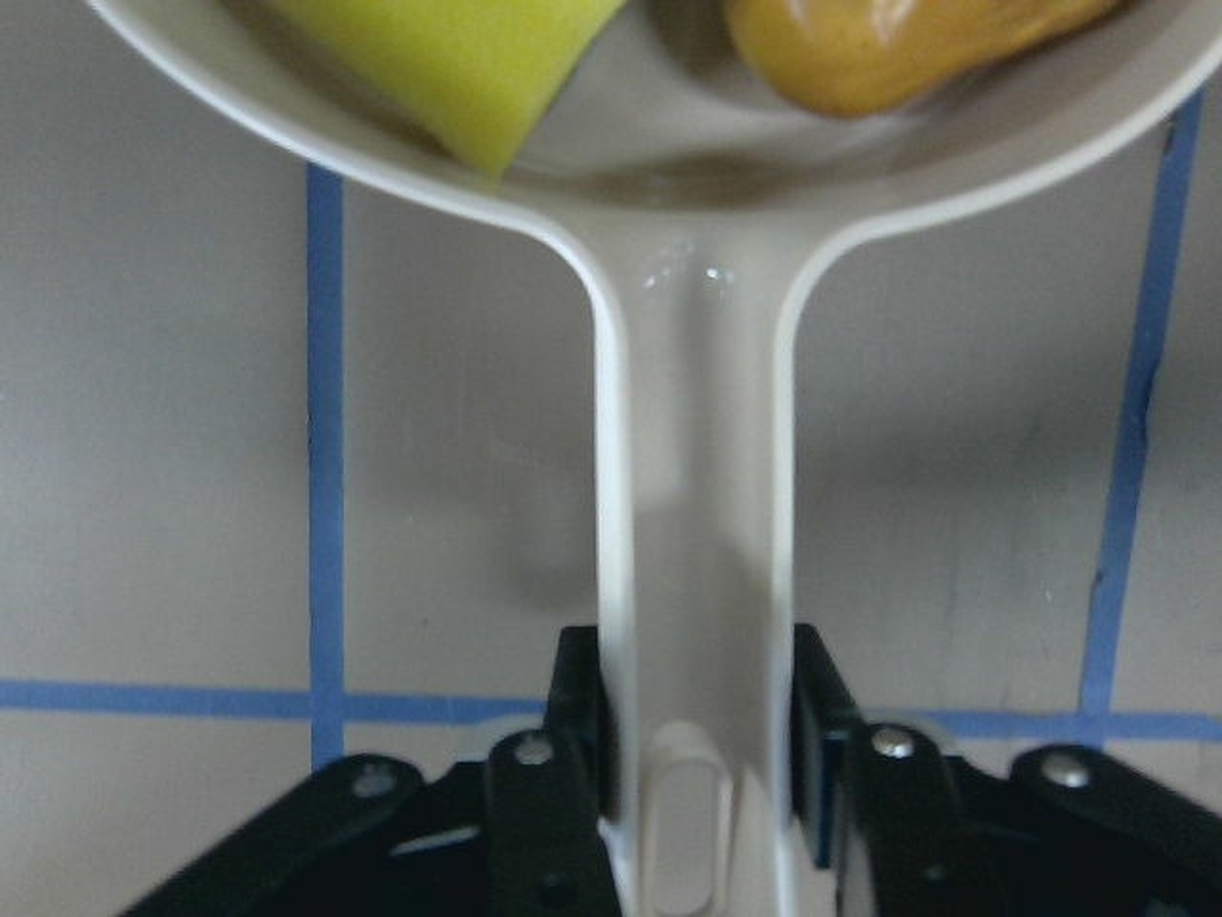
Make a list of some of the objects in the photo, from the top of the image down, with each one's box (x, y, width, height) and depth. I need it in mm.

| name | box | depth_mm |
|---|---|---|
| orange-brown plastic food | [724, 0, 401, 117] | 162 |
| yellow-green block | [267, 0, 357, 176] | 154 |

